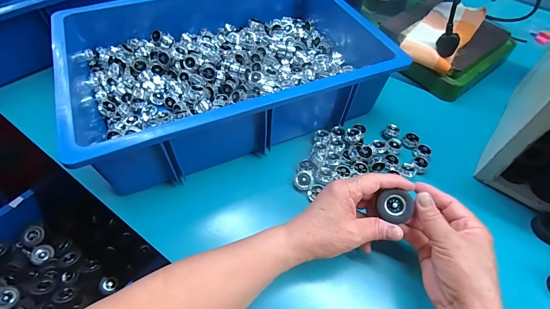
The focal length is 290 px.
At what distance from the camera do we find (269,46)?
52.8 cm

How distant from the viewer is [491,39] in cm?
57.2

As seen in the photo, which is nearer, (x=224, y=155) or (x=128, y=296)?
(x=128, y=296)

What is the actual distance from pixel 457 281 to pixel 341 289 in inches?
4.73

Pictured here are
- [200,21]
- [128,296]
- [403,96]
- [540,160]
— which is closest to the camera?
[128,296]

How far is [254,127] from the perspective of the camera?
1.241ft

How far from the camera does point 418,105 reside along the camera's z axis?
0.618m

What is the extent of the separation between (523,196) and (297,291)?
0.345 meters

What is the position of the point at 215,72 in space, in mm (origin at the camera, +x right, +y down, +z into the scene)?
(-96, -132, 477)

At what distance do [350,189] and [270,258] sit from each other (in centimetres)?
10.6

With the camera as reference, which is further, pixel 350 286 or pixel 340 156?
pixel 340 156

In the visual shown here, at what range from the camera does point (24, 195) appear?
0.547 meters

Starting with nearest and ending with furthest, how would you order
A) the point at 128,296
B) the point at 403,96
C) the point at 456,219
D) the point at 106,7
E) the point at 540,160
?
the point at 128,296
the point at 456,219
the point at 540,160
the point at 106,7
the point at 403,96

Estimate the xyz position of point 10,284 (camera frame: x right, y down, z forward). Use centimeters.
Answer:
(-45.2, 22.3, 50.4)

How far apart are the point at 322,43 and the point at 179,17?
274 mm

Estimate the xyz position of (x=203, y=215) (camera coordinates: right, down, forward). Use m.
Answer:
(-0.123, 0.105, 0.503)

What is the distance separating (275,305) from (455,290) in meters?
0.175

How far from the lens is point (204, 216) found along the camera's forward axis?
0.505 metres

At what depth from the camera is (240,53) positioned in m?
0.511

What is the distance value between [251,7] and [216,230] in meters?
0.461

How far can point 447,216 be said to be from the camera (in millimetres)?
318

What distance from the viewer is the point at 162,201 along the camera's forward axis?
44.3 centimetres

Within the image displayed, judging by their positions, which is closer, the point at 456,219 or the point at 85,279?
the point at 456,219
